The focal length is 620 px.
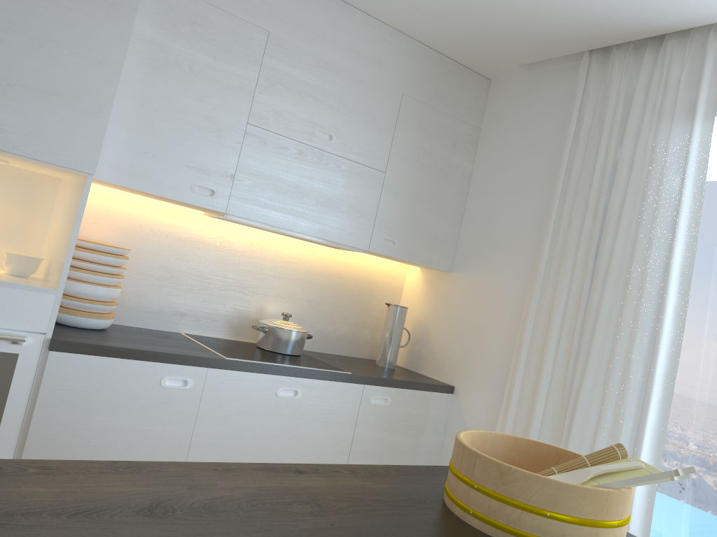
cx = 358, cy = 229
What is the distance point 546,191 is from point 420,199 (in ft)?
2.16

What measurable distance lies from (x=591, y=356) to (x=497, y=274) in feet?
2.53

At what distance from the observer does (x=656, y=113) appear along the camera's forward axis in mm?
2646

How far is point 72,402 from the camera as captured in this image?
2.23 m

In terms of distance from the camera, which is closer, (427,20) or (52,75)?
(52,75)

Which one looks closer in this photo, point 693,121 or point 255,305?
point 693,121

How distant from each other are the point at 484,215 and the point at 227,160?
1462mm

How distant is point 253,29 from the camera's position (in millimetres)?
2765

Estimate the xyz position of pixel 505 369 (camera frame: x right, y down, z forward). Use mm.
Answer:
(725, 694, 3065)

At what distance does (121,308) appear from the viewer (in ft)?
9.45

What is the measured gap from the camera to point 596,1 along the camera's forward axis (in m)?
2.53

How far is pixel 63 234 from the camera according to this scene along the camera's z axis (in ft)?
7.71

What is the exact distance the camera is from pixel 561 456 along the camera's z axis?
4.88 ft

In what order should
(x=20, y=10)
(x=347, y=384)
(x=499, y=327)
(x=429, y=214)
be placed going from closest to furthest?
(x=20, y=10) → (x=347, y=384) → (x=499, y=327) → (x=429, y=214)

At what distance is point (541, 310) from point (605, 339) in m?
0.38

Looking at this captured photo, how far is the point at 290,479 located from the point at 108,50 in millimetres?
1693

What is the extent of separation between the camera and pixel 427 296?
3.64 meters

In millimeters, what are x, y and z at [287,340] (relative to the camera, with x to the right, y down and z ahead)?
(-351, 551, 3062)

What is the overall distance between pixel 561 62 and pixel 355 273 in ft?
5.26

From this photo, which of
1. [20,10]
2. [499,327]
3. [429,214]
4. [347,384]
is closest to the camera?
[20,10]

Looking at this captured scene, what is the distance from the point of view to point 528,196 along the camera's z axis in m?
3.20

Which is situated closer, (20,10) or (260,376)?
(20,10)

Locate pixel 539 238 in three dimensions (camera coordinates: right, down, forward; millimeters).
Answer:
(899, 46, 3078)
